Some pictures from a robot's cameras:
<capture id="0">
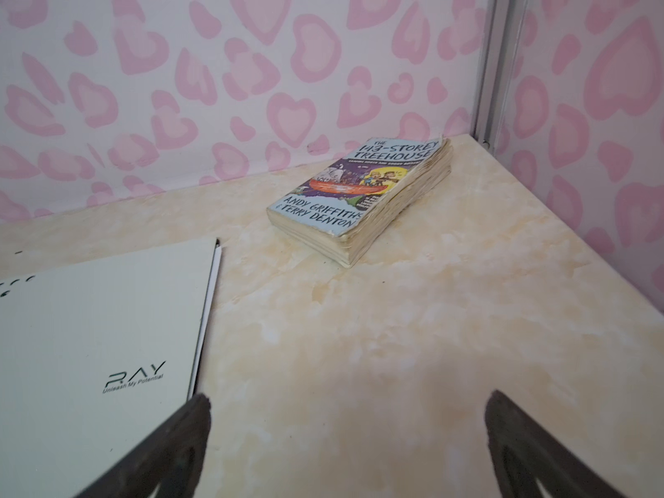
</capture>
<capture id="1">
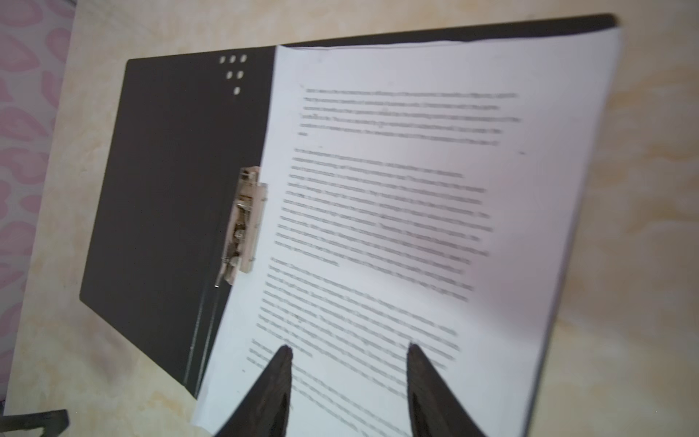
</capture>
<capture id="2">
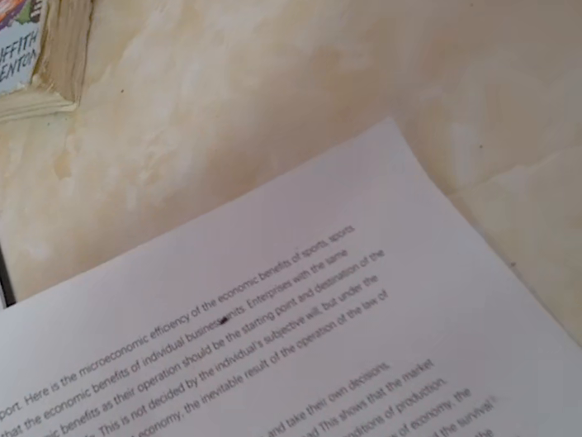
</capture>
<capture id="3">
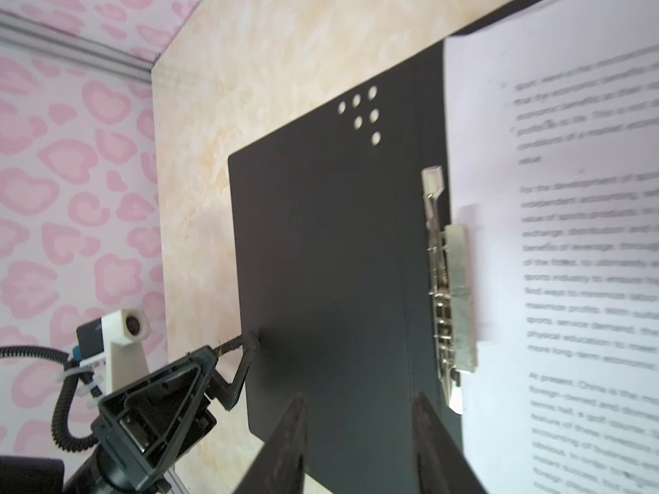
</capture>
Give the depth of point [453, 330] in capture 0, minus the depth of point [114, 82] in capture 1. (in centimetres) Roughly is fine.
-14
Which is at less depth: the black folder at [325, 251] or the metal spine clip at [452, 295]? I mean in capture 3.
metal spine clip
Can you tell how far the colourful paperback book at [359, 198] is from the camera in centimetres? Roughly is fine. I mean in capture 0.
29
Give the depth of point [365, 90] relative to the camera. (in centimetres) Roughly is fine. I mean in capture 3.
21
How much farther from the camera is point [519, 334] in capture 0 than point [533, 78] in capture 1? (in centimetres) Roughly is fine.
5
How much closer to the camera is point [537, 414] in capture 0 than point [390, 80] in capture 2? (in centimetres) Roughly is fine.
10
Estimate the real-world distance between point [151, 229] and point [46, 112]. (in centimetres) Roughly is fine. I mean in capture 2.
12
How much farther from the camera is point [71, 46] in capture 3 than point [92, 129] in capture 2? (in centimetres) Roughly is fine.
22
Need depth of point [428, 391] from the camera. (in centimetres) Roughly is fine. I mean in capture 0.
18
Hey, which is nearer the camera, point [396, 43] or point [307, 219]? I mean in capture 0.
point [307, 219]
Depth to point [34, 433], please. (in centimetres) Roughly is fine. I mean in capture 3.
55
